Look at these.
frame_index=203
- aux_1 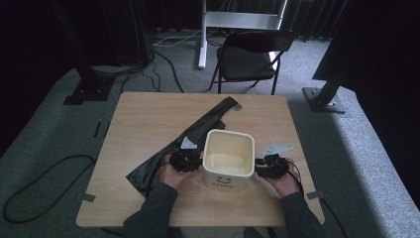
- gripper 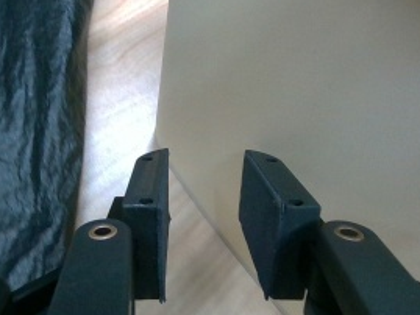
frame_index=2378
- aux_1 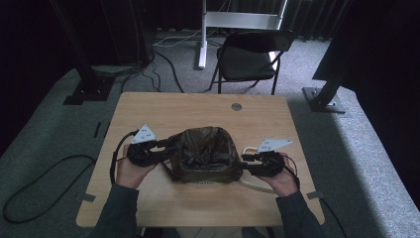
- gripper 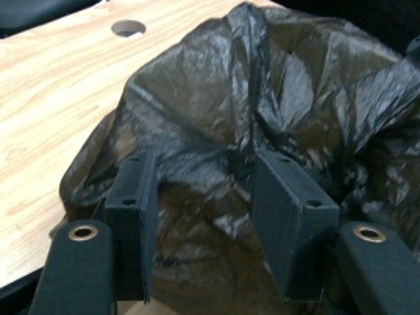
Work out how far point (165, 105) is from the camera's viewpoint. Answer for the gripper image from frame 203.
Approximately 160 mm
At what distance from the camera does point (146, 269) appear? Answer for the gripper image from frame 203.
Approximately 77 mm
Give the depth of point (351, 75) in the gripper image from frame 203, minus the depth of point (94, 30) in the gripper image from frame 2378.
-390 mm
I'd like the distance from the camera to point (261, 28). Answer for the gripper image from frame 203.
Approximately 90 mm
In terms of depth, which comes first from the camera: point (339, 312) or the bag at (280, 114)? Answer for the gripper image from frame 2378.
Point (339, 312)
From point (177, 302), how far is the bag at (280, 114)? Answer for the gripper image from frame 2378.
Approximately 133 mm
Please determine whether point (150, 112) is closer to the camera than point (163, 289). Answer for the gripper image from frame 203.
No
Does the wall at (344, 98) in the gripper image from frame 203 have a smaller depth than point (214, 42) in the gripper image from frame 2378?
Yes
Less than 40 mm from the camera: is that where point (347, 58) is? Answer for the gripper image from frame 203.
No
